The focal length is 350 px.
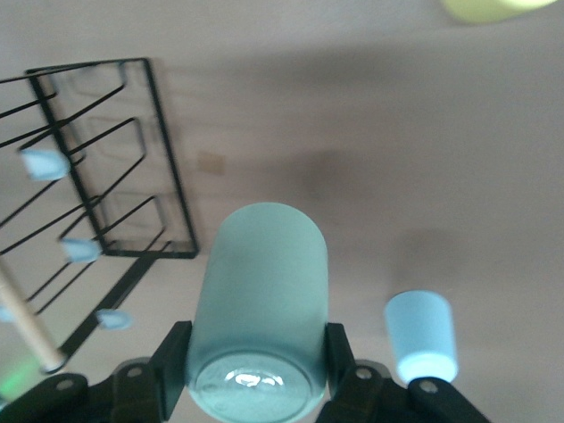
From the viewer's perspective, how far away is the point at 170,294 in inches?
18.86

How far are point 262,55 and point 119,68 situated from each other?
0.468ft

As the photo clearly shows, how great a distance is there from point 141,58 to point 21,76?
131mm

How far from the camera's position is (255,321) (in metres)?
0.133

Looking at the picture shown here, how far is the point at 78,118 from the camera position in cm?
36.6

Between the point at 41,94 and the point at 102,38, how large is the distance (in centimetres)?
9.7

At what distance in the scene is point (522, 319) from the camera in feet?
1.301

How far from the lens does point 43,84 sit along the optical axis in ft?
1.156

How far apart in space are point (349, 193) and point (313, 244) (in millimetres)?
183

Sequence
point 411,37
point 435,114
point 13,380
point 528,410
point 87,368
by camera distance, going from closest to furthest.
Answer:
point 411,37
point 435,114
point 528,410
point 87,368
point 13,380

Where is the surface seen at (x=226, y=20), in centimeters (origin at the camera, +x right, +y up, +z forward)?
(-4.8, 16.4, 29.5)

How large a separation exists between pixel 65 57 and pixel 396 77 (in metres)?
0.314

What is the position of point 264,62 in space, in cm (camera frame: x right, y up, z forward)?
(-1.6, 13.3, 30.7)

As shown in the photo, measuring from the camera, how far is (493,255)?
36.2cm

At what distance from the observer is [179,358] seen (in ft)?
0.442

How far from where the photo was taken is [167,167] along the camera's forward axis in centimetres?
37.8

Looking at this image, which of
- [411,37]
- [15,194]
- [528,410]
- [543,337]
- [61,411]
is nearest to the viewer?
[61,411]

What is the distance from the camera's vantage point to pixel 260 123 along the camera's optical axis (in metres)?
0.336

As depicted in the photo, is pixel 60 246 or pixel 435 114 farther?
pixel 60 246

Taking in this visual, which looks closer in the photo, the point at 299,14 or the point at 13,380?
the point at 299,14

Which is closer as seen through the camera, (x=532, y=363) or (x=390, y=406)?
(x=390, y=406)

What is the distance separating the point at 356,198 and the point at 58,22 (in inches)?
12.97

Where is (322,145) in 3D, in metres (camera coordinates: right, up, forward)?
(0.039, 0.064, 0.335)
